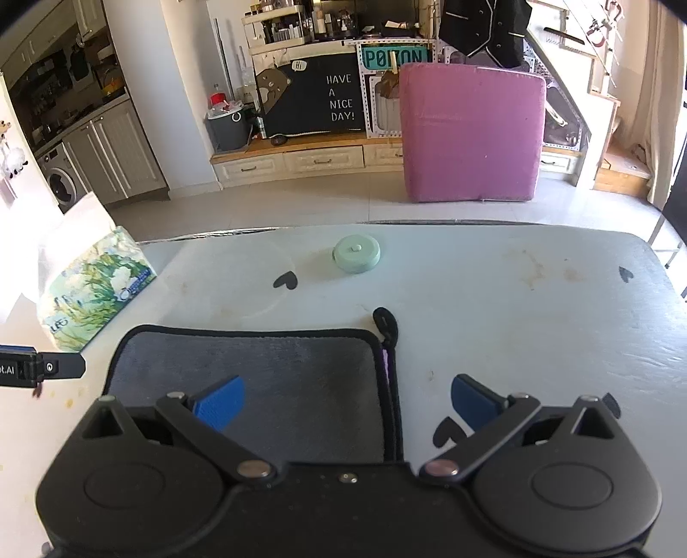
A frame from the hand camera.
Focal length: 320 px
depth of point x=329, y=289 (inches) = 12.7
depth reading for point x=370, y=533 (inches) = 1.6
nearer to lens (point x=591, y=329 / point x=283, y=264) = point x=591, y=329
